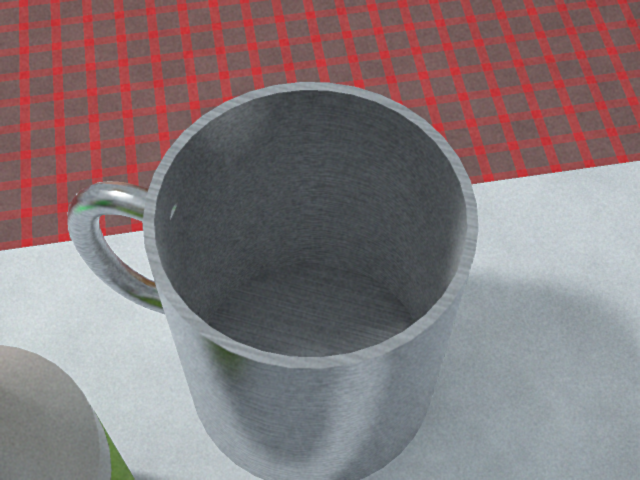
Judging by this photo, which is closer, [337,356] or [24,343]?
[337,356]

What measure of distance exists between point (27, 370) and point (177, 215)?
0.235 feet

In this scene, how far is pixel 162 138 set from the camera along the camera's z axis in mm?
1464

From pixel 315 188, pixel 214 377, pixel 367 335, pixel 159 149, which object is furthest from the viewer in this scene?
pixel 159 149

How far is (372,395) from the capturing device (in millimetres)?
258

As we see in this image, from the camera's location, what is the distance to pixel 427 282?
322 millimetres

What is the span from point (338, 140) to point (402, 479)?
0.401 feet

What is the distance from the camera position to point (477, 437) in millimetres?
337

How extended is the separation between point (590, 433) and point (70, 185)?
1191 millimetres

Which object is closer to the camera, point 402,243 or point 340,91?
point 340,91

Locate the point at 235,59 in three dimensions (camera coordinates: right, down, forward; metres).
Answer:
(-0.139, -0.297, 1.545)

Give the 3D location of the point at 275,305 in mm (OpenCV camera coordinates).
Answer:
(-17, 25, 358)

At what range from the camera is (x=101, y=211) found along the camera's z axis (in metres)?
0.280

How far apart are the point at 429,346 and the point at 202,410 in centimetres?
9.3

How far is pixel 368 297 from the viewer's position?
14.19 inches

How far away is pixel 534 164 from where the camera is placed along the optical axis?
4.732 feet

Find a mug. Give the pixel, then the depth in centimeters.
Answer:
[300, 272], 36.6 centimeters

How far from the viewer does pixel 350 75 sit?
1529 millimetres
